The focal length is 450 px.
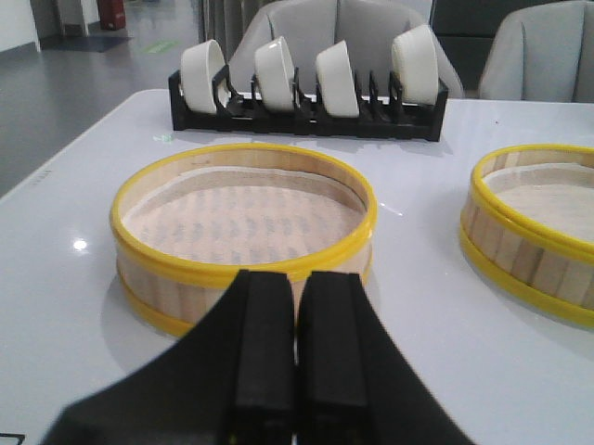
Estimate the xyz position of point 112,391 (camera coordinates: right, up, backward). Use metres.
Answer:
(-0.027, -0.028, -0.067)

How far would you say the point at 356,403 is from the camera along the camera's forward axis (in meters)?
0.072

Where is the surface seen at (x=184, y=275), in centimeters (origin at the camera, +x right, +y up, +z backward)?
(-7.7, -5.0, -30.8)

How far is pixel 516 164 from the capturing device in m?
0.496

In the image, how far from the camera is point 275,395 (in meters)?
0.073

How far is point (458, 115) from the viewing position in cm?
79.3

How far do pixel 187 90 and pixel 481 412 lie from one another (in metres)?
0.553

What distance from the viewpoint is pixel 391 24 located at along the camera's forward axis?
96.2 centimetres

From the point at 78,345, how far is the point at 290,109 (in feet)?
1.520

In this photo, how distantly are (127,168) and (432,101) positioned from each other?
434 millimetres

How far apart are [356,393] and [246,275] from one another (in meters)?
0.044

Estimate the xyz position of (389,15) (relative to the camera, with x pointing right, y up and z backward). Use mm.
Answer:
(192, 393, -964)

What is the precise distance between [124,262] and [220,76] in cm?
43.4

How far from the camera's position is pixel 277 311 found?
96 mm

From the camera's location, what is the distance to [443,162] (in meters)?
0.618

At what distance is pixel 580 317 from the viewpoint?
0.348 metres

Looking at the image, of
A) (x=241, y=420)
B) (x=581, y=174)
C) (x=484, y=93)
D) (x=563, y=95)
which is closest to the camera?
(x=241, y=420)

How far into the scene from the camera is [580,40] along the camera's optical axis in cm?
101.2

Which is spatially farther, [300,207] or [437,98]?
[437,98]

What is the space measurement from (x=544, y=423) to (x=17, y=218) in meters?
0.486

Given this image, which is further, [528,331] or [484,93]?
[484,93]

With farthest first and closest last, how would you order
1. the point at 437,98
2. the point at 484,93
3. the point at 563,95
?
the point at 563,95, the point at 484,93, the point at 437,98
